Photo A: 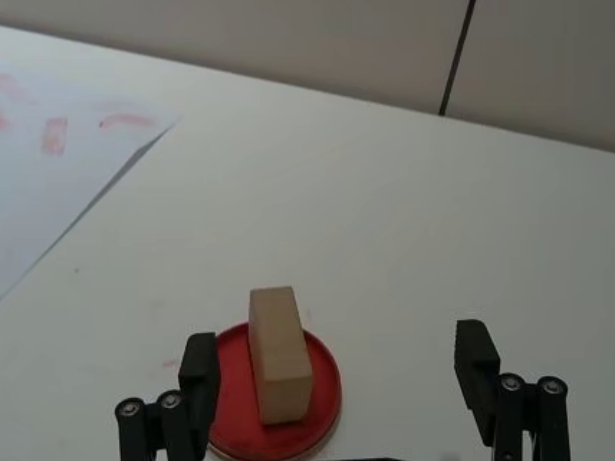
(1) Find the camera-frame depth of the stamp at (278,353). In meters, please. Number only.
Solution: 0.205
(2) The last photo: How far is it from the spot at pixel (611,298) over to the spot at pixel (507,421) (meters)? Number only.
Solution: 0.197
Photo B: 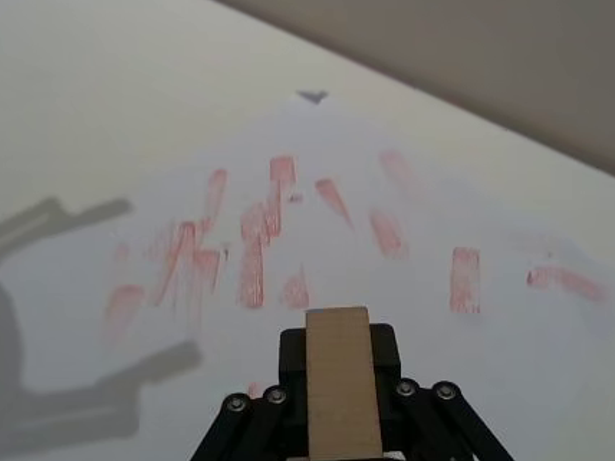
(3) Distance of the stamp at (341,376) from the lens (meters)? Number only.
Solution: 0.152
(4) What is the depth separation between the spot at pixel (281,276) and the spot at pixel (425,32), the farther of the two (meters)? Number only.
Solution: 0.076
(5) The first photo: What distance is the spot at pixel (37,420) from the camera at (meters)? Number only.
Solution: 0.234
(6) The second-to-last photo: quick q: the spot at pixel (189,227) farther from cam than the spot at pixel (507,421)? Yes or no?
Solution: Yes.
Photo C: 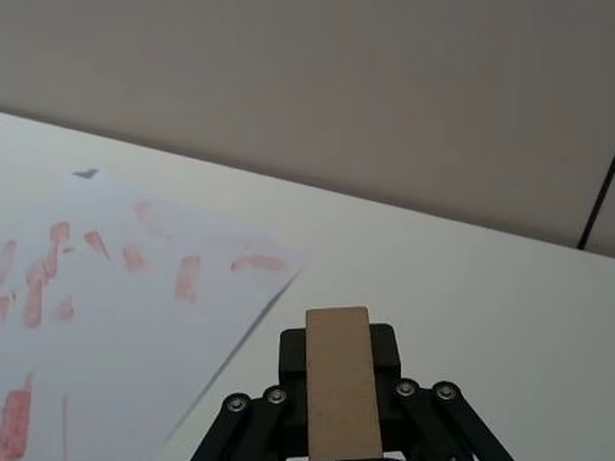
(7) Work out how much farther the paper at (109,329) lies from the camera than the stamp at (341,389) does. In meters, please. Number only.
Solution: 0.189
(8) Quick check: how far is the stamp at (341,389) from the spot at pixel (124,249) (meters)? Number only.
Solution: 0.271
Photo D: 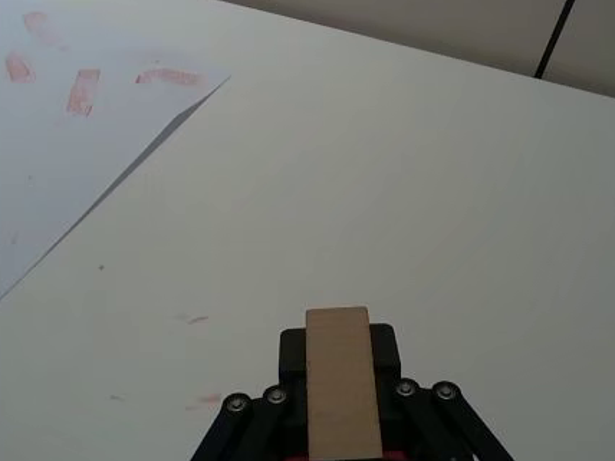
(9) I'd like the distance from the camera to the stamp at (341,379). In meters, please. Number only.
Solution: 0.152
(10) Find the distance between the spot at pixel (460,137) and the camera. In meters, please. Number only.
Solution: 0.298
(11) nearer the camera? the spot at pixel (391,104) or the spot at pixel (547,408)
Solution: spot at pixel (547,408)
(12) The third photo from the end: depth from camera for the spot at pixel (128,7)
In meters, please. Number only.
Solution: 0.380
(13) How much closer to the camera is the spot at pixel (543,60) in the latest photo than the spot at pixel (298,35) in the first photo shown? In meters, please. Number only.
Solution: 0.071
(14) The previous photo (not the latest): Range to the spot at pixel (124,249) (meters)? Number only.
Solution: 0.384
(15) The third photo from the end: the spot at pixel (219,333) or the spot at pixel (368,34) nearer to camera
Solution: spot at pixel (219,333)
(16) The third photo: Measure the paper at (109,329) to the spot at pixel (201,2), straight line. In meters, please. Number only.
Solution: 0.219
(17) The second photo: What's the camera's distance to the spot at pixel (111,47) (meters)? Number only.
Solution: 0.345
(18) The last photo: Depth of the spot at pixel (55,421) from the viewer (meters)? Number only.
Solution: 0.200
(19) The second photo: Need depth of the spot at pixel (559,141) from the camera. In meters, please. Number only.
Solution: 0.310
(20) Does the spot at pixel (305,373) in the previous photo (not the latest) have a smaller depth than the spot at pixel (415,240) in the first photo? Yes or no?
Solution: Yes.
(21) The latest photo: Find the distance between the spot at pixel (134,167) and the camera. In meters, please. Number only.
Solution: 0.275
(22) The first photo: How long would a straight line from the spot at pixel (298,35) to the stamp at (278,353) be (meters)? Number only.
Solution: 0.274
